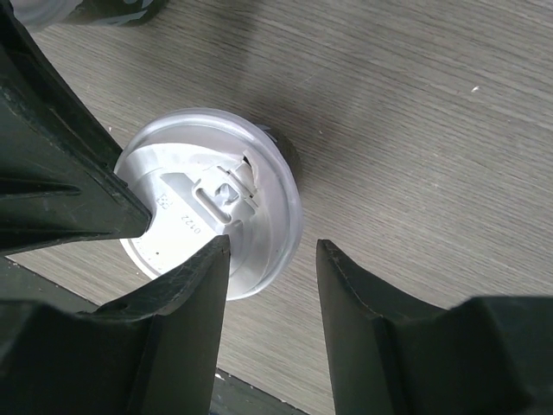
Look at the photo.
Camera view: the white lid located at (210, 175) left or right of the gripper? Pretty sure it's left.
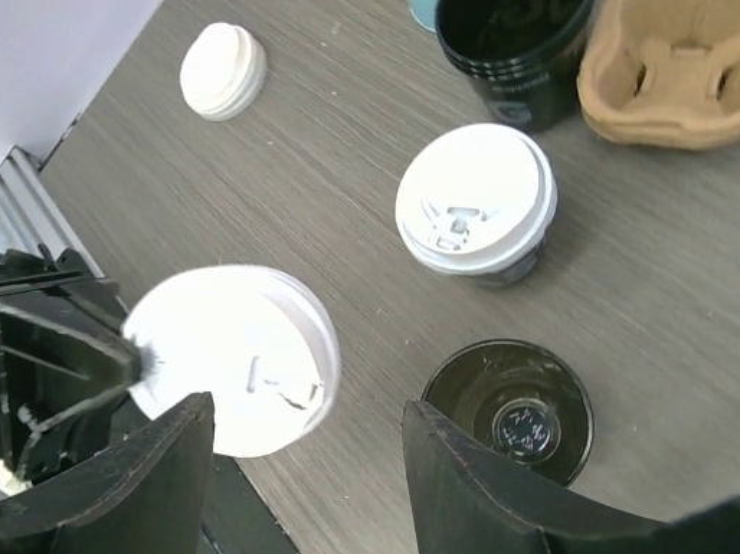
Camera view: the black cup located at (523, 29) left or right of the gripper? Pretty sure it's right.
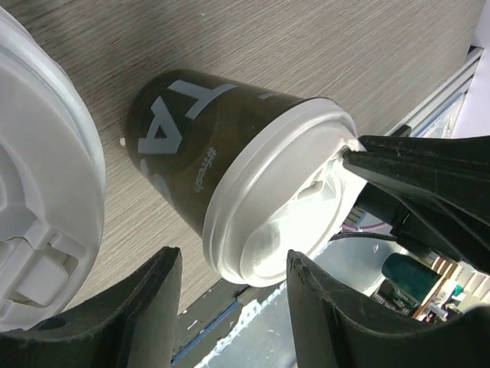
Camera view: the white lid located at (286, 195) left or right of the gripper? Pretty sure it's right.
